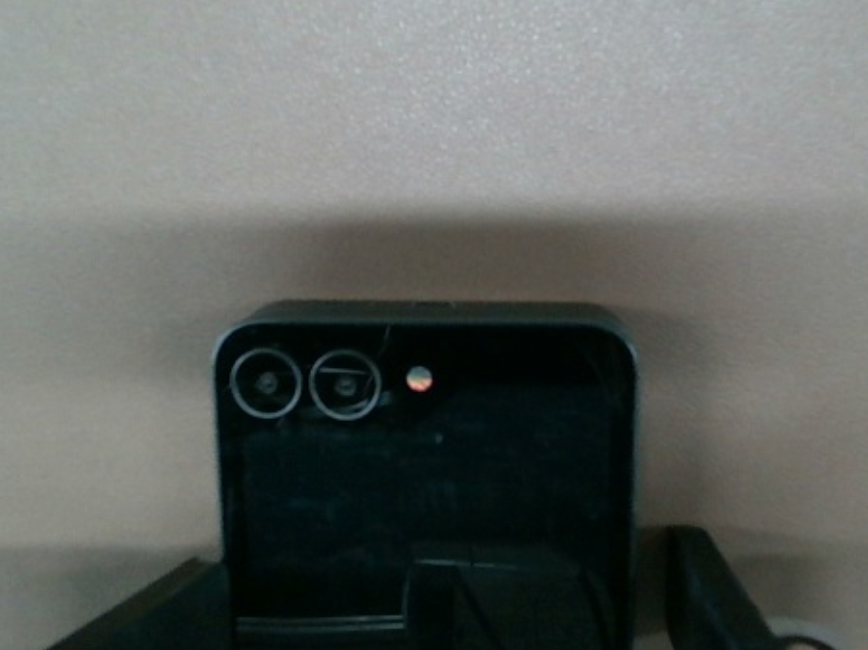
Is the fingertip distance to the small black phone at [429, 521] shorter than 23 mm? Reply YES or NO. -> NO
